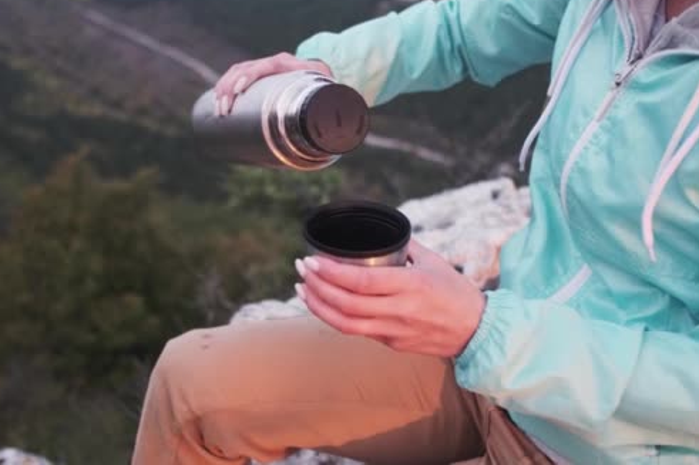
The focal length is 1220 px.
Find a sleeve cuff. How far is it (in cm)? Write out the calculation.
Location: (489, 337)
Edge pixels: (463, 386), (511, 292)
Size in the image = sqrt((511 - 463)^2 + (386 - 292)^2) = 106 px
Physical size ≈ 7.6 cm
Depth = focal length * physical size / size in the image = 1220 * 7.6 / 106 = 87.5 cm
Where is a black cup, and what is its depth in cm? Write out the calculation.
Location: (359, 233)
Edge pixels: (303, 226), (409, 238)
Size in the image = sqrt((409 - 303)^2 + (238 - 226)^2) = 107 px
Physical size ≈ 7.9 cm
Depth = focal length * physical size / size in the image = 1220 * 7.9 / 107 = 90.1 cm
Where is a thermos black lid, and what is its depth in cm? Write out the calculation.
Location: (335, 118)
Edge pixels: (301, 108), (369, 128)
Size in the image = sqrt((369 - 301)^2 + (128 - 108)^2) = 71 px
Physical size ≈ 5.6 cm
Depth = focal length * physical size / size in the image = 1220 * 5.6 / 71 = 96.2 cm
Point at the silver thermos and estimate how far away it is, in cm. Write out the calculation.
Location: (285, 123)
Edge pixels: (194, 130), (368, 115)
Size in the image = sqrt((368 - 194)^2 + (130 - 115)^2) = 175 px
Physical size ≈ 14.3 cm
Depth = focal length * physical size / size in the image = 1220 * 14.3 / 175 = 99.7 cm
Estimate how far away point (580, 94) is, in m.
1.004
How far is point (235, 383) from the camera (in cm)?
106.4
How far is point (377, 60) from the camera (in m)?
1.197
